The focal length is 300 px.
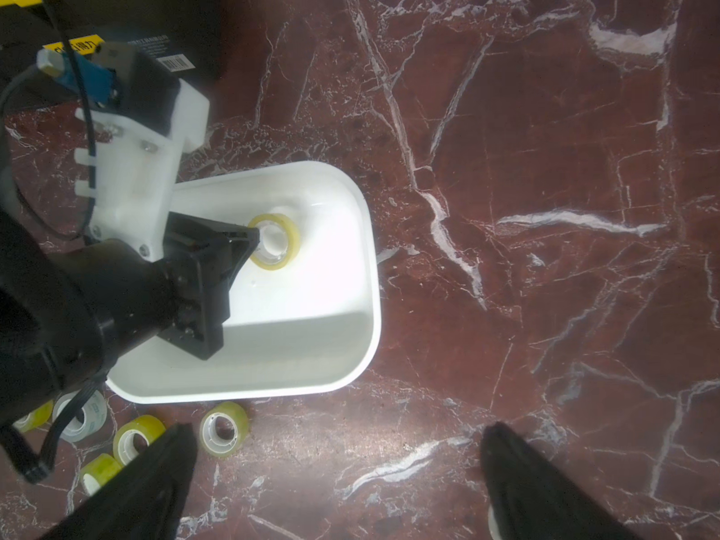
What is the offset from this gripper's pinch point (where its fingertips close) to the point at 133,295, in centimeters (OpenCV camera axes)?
(-10.7, -3.7, 4.9)

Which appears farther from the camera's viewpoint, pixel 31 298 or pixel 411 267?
pixel 411 267

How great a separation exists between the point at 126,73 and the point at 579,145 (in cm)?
33.8

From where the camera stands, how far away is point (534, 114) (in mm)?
284

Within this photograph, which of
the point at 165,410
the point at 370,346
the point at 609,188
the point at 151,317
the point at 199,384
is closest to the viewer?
the point at 151,317

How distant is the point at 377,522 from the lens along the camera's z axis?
0.288 m

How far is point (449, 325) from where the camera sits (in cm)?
28.6

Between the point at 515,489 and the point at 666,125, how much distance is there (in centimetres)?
33.5

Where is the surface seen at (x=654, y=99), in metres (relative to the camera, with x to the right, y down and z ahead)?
(0.249, -0.136, 0.278)

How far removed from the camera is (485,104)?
288 millimetres

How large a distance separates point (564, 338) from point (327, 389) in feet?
0.688

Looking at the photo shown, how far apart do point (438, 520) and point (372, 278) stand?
0.222m

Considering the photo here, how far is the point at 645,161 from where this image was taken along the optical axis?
27.8cm

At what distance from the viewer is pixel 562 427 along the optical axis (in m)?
0.279

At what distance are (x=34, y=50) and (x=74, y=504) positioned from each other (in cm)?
42.2

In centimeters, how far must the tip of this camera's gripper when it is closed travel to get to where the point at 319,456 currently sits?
23.2

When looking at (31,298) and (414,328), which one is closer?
(31,298)

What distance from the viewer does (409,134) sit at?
0.292 metres

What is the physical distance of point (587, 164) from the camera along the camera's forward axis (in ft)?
0.921

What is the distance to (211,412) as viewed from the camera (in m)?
0.285

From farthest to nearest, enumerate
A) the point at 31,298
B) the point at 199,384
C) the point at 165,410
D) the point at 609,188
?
the point at 165,410
the point at 609,188
the point at 199,384
the point at 31,298

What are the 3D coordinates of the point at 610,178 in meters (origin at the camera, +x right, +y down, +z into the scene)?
(0.214, -0.074, 0.279)

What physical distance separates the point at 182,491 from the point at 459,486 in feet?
0.884

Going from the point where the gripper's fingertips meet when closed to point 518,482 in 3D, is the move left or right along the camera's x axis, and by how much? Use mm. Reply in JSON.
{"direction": "right", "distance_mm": 47}

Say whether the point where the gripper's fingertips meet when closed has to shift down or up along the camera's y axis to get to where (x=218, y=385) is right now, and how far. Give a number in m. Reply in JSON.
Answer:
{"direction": "down", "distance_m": 0.039}

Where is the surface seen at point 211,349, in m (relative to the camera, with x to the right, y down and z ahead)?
(-0.089, 0.044, 0.174)

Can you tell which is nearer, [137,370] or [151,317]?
[151,317]
